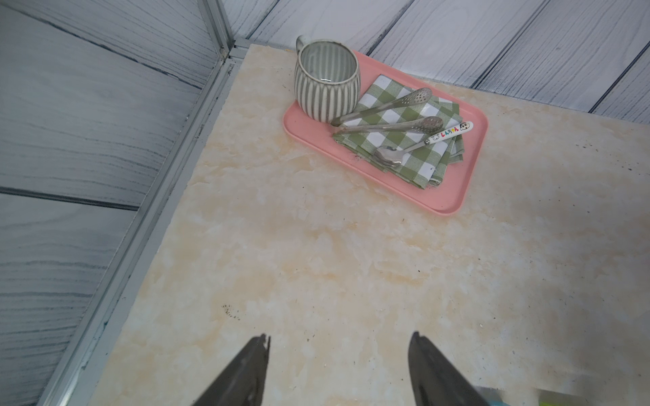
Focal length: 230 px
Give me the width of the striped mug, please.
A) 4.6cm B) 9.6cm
B)

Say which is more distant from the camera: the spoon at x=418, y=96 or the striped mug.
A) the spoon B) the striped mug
A)

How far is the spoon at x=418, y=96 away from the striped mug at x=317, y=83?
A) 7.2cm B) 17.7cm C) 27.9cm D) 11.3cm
B)

